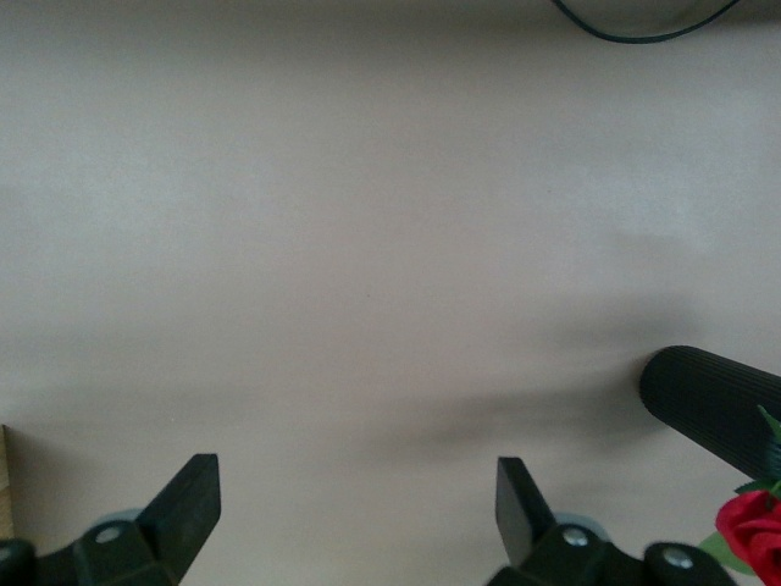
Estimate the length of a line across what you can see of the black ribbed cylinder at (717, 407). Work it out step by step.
True span ≈ 9.0 cm
Endpoints: (704, 445), (733, 361)
Span in pixels = √((733 − 704)² + (445 − 361)²) = 89 px
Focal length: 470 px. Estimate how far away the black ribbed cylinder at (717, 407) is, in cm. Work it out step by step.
Distance = focal length × true span ÷ span in pixels = 470 × 9.0 ÷ 89 = 47.5 cm
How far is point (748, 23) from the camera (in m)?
0.520
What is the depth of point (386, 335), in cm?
54.7
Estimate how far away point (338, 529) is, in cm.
57.3
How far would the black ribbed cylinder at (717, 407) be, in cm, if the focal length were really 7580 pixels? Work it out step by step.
Distance = focal length × true span ÷ span in pixels = 7580 × 9.0 ÷ 89 = 766.5 cm
